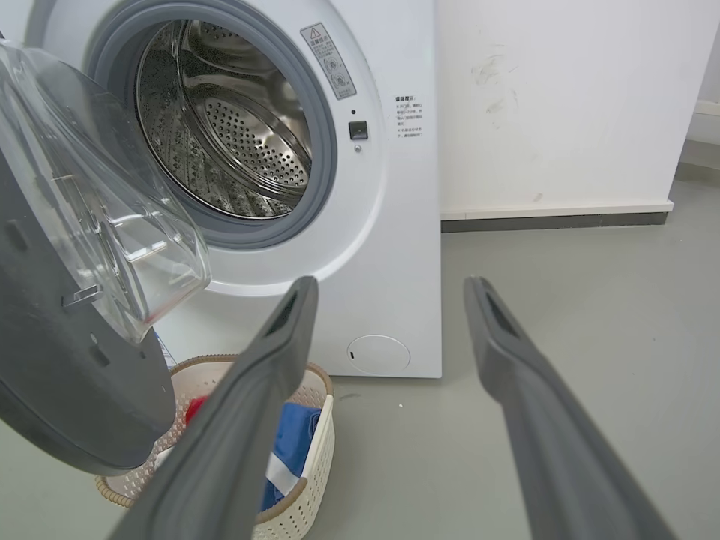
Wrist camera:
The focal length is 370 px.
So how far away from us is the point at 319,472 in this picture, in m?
Estimated at 0.492 m.
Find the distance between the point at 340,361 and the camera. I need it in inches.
Estimated at 27.2 in.
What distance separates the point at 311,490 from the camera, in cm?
Roughly 47.3 cm from the viewpoint.
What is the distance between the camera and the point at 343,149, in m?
0.477 m, roughly.
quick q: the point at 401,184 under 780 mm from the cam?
yep
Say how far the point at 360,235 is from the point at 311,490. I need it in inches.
I'd say 13.5 in.
